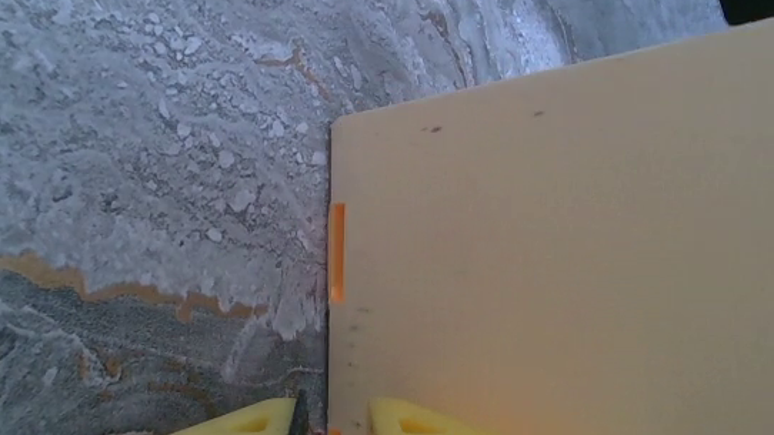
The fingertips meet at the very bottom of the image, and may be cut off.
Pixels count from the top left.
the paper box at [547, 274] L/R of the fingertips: right
